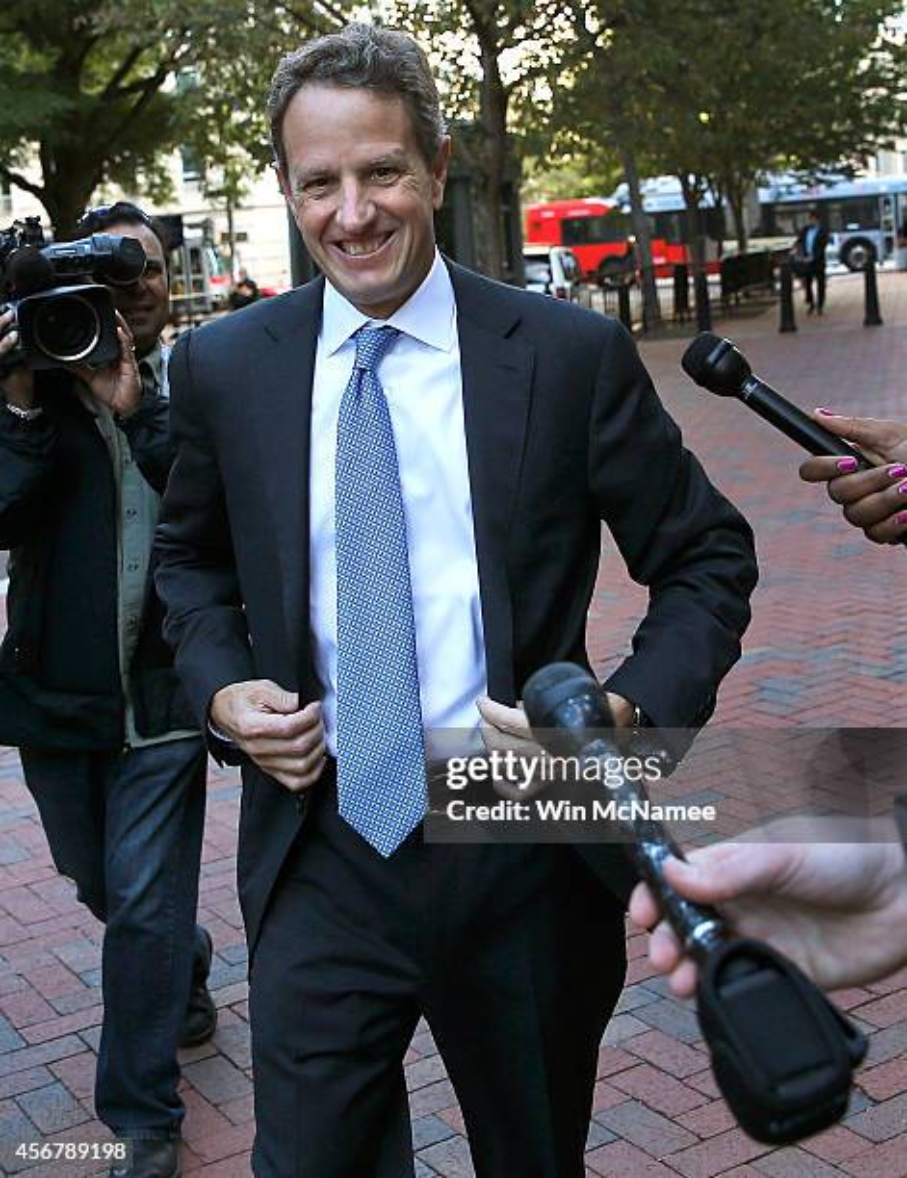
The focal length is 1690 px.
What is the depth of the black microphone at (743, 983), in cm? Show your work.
Edge pixels: (524, 686), (846, 1114)
Real size parallel to the image plane ~ 35.8 cm
Size in the image = sqrt((846 - 524)**2 + (1114 - 686)**2) = 536 px
Distance = focal length * real size / size in the image = 1690 * 35.8 / 536 = 112.9 cm
